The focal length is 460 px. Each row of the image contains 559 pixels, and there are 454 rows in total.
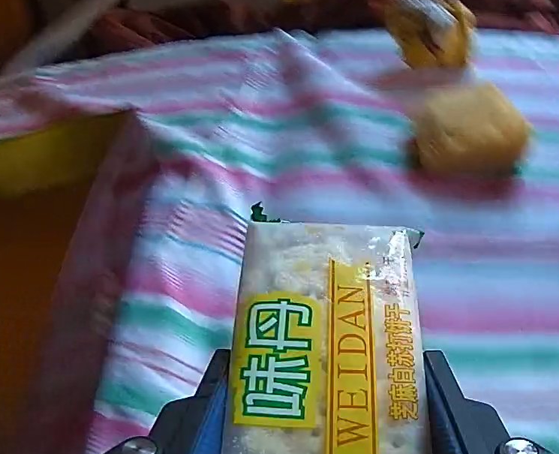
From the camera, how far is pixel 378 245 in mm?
128

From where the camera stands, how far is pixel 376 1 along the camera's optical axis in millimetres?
443

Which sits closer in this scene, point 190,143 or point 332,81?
point 190,143

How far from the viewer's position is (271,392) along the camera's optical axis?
10.0cm

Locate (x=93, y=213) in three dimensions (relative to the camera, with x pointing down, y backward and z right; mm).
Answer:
(-7, -222, -95)

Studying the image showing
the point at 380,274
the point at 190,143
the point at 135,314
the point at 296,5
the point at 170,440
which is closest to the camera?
the point at 170,440

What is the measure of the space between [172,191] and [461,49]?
255 millimetres

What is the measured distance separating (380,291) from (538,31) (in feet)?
1.524

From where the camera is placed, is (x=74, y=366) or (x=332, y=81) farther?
(x=332, y=81)

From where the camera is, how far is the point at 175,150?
320 millimetres

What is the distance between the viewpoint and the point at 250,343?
109mm

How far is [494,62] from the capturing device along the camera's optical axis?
0.369 m

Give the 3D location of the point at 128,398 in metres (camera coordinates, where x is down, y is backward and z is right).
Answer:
(0.077, -0.192, -0.070)

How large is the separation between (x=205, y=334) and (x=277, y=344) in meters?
0.116

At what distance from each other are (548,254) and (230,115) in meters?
0.245

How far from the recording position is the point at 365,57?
15.60 inches

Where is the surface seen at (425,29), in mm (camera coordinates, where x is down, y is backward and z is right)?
(-159, -331, 113)

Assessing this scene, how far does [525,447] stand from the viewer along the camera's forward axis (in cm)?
7.2

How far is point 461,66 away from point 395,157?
5.93 inches

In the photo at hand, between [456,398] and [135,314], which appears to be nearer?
[456,398]

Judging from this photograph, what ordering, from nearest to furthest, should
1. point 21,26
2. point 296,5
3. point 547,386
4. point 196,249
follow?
point 547,386
point 196,249
point 296,5
point 21,26

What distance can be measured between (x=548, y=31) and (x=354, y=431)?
1.695 ft

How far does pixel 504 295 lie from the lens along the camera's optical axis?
20.3 centimetres
